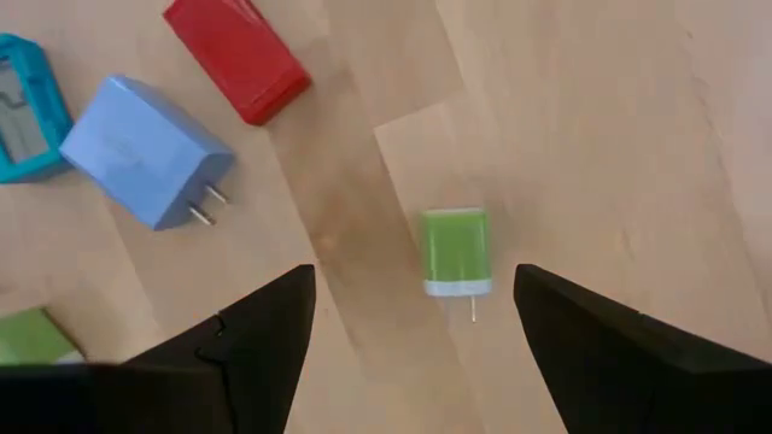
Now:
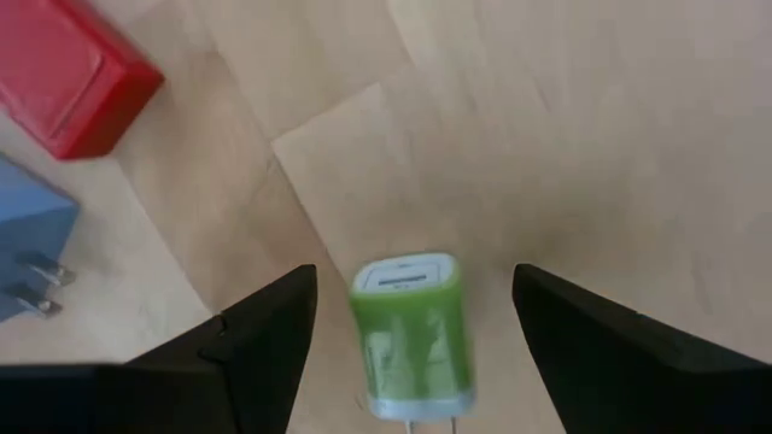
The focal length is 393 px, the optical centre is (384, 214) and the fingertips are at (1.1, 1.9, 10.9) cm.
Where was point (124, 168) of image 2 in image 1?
[272, 135]
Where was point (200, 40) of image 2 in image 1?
[339, 64]
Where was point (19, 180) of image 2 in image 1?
[205, 134]
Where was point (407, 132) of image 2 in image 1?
[459, 133]
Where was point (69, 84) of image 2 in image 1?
[267, 78]
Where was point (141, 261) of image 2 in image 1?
[271, 196]
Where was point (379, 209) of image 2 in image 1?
[437, 179]
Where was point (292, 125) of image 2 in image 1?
[388, 119]
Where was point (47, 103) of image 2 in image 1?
[250, 87]
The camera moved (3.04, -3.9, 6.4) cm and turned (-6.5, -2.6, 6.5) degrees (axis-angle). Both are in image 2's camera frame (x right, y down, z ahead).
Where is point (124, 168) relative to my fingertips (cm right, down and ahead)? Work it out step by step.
Match in image 1: (272, 135)
Lens distortion: small
Without the rotation = (272, 135) rotated by (6.5, 2.6, -6.5) degrees = (277, 101)
Parallax in x = 277 - 124 = 153 px
Pixels from centre = 277 - 384 = -107 px
Depth = (focal length × move right - pixels from centre × move ahead) / parallax = (393 × 3.04 - (-107) × 6.4) / 153 = (1194.72 - (-684.8)) / 153 = 1879.52 / 153 = 12.3 cm
Right of the camera = (x - centre x) × depth / focal length = (124 - 384) × 12.3 / 393 = -8.1 cm
Down from the camera = (y - centre y) × depth / focal length = (168 - 214) × 12.3 / 393 = -1.4 cm
Offset = (right, down, depth) - fingertips = (-8.1, -1.4, 12.3) - (1.1, 1.9, 10.9) = (-9.2, -3.3, 1.4) cm
If I closed now, would that point be between the fingertips? no
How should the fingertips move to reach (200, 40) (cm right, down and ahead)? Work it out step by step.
Match in image 1: (339, 64)
Lens distortion: small
Without the rotation = (339, 64) rotated by (6.5, 2.6, -6.5) degrees = (335, 17)
Parallax in x = 335 - 200 = 135 px
Pixels from centre = 335 - 384 = -49 px
Depth = (focal length × move right - pixels from centre × move ahead) / parallax = (393 × 3.04 - (-49) × 6.4) / 135 = (1194.72 - (-313.6)) / 135 = 1508.32 / 135 = 11.2 cm
Right of the camera = (x - centre x) × depth / focal length = (200 - 384) × 11.2 / 393 = -5.2 cm
Down from the camera = (y - centre y) × depth / focal length = (40 - 214) × 11.2 / 393 = -5.0 cm
Offset = (right, down, depth) - fingertips = (-5.2, -5.0, 11.2) - (1.1, 1.9, 10.9) = (-6.3, -6.9, 0.3) cm
If I closed now, would that point be between the fingertips? no
